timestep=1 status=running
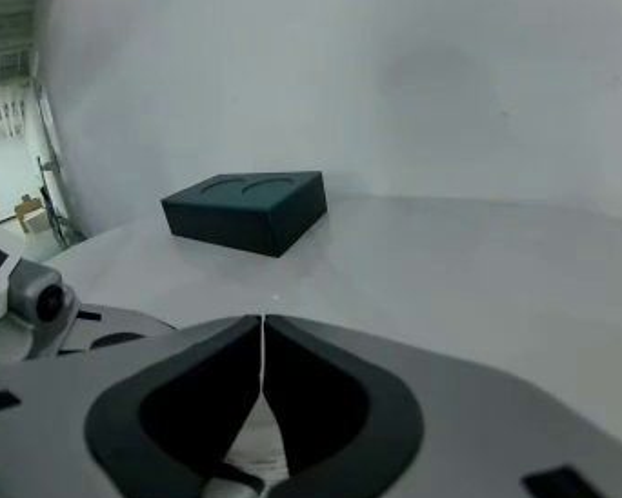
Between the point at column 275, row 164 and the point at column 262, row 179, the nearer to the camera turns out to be the point at column 262, row 179.
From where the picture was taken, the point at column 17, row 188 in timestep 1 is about 104 inches away.
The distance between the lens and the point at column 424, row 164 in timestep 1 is 16 inches.
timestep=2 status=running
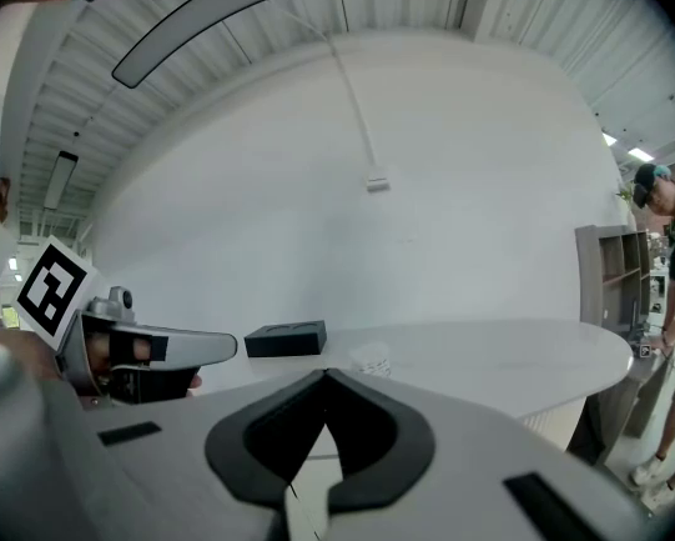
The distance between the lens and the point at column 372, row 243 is 28 inches.
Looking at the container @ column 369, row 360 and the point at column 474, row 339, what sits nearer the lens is the container @ column 369, row 360.
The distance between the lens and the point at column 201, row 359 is 4 inches.
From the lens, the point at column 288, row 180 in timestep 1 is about 16 inches away.
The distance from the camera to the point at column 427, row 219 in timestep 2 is 27 inches.
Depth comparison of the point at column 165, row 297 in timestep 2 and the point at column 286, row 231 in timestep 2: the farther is the point at column 165, row 297 in timestep 2.
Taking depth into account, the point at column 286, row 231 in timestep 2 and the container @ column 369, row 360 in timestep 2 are 24 inches apart.
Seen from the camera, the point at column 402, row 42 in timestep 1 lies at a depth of 12 inches.
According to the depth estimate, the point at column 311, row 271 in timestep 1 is 13 inches from the camera.
